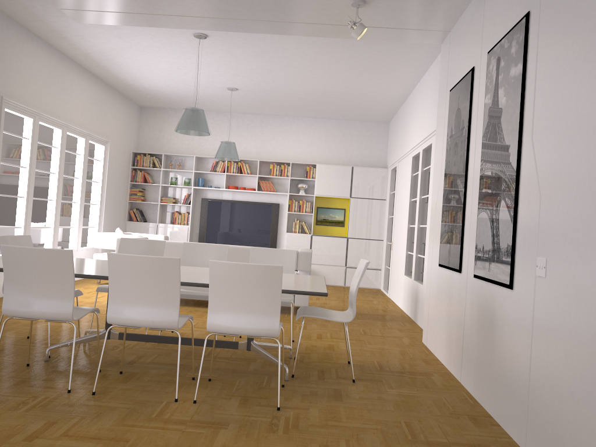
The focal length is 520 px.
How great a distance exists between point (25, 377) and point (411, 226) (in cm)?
574

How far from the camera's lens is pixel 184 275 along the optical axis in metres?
4.15

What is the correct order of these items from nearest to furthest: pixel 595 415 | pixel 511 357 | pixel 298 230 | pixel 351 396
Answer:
pixel 595 415 < pixel 511 357 < pixel 351 396 < pixel 298 230

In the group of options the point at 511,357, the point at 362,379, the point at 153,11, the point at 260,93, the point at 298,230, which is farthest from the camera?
the point at 298,230

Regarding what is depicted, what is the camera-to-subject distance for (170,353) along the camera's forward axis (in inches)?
177

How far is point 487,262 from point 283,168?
7324 mm

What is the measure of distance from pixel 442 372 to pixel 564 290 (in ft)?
6.99

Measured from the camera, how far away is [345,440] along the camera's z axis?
290 centimetres

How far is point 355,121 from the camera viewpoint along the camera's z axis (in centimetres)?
1103

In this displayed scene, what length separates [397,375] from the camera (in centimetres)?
428

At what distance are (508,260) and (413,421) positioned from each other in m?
1.19

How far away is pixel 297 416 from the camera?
3212 millimetres

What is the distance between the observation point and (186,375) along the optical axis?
3.89 m

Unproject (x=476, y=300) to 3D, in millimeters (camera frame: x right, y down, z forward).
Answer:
(1367, 674, 3954)

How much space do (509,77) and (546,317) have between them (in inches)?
65.7

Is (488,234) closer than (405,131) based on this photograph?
Yes

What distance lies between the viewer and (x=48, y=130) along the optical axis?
24.7 ft

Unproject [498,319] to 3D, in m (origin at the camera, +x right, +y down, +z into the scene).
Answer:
(1.35, 0.72, 3.47)

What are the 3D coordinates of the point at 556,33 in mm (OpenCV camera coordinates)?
(1450, -1006, 2898)

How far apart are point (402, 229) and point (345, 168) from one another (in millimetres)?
2574

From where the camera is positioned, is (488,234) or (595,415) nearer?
(595,415)

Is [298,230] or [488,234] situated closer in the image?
[488,234]

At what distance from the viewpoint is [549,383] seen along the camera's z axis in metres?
2.69
